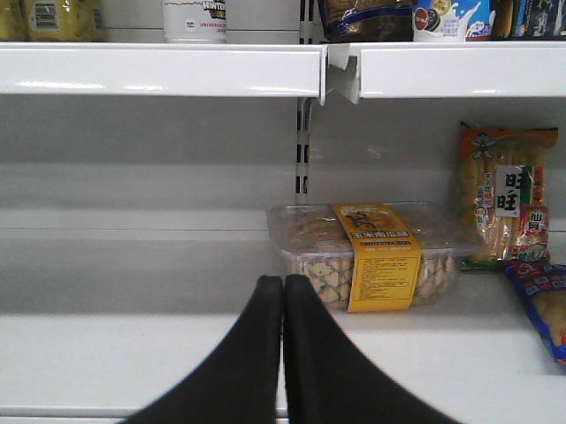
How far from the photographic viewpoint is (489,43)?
10.07 inches

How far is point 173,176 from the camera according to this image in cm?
66.6

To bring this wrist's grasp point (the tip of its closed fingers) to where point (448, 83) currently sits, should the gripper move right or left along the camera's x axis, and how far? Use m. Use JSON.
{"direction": "right", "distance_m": 0.095}

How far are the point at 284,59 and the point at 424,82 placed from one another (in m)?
0.085

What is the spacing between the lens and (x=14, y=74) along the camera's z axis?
10.75 inches

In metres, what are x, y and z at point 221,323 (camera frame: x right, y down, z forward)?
(-0.068, 0.140, 0.492)

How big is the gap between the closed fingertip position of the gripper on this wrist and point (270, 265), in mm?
505

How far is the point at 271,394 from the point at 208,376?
11mm

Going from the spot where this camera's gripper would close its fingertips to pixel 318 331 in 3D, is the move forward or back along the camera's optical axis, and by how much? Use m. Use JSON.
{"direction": "back", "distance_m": 0.033}

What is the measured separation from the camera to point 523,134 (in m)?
0.603

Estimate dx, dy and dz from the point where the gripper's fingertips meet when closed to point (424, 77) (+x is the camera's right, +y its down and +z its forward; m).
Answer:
(0.080, -0.099, 0.131)

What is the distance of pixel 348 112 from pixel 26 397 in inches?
19.67

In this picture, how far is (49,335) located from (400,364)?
365 millimetres

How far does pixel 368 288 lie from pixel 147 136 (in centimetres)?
38.5

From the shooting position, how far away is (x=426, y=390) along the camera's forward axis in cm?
39.1

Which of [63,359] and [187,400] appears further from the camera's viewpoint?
[63,359]

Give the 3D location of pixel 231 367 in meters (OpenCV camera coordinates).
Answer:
(-0.009, 0.029, 0.074)

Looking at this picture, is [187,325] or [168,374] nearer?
[168,374]

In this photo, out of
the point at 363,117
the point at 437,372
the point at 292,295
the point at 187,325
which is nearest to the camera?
the point at 292,295

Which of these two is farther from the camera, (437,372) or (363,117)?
(363,117)

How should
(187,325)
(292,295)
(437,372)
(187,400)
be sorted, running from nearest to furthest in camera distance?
(187,400)
(292,295)
(437,372)
(187,325)

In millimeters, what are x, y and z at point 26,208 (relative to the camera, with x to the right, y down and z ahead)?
(-395, 15, 685)

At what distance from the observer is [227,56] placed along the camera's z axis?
0.271 metres

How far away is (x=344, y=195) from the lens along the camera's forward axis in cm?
67.3

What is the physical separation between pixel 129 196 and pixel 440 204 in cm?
47.6

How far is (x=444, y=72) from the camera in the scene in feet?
0.826

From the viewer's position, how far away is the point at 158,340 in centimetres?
46.5
